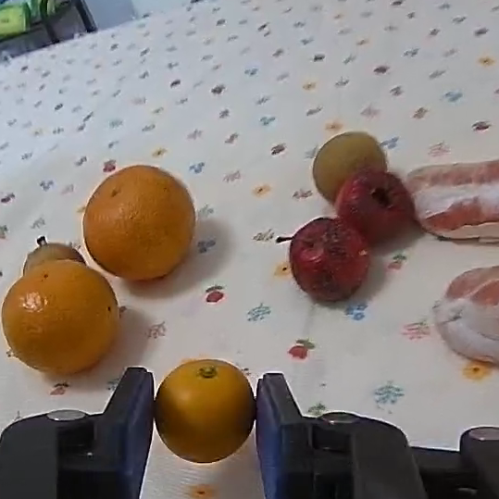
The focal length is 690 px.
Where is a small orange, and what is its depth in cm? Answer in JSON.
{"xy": [205, 410], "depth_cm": 12.4}
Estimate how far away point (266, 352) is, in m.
0.205
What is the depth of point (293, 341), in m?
0.205
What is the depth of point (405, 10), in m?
0.372
